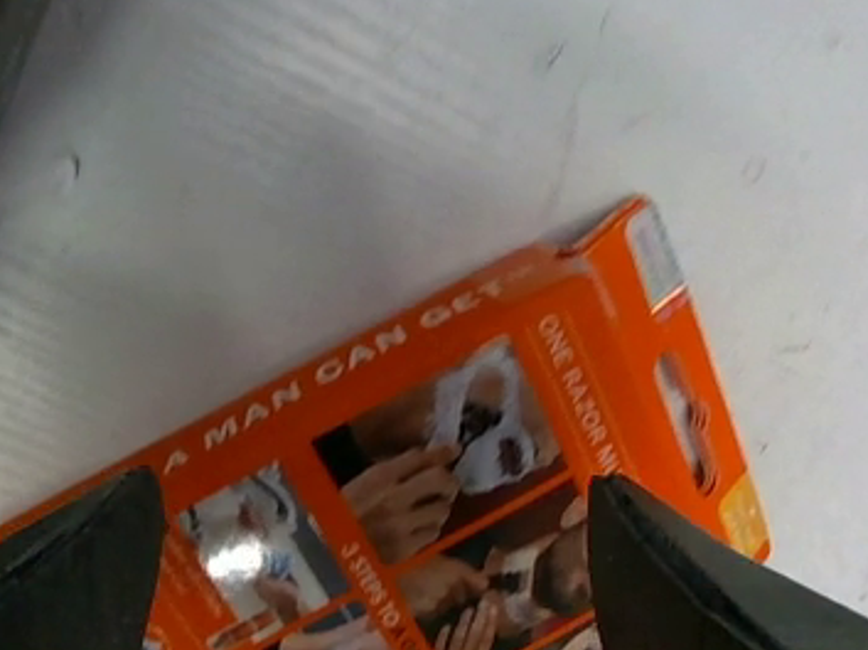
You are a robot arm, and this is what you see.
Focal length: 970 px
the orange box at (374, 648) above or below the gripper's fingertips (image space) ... below
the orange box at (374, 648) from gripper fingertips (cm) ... 5
